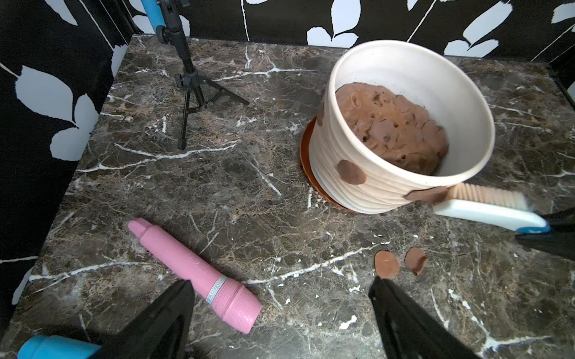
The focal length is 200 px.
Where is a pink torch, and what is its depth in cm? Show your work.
Location: (186, 264)
Endpoints: (143, 219), (254, 322)
Apparent span = sqrt((254 - 143)^2 + (322 - 219)^2) = 151 px
True span ≈ 22.0 cm
Distance = focal length * true span / apparent span = 200 * 22.0 / 151 = 29.1 cm
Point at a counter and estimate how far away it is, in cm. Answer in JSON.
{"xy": [248, 186], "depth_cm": 37.0}
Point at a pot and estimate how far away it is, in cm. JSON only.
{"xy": [373, 199], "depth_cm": 26.3}
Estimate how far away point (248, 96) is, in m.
0.451
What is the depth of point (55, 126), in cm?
35.9
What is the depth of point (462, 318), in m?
0.311
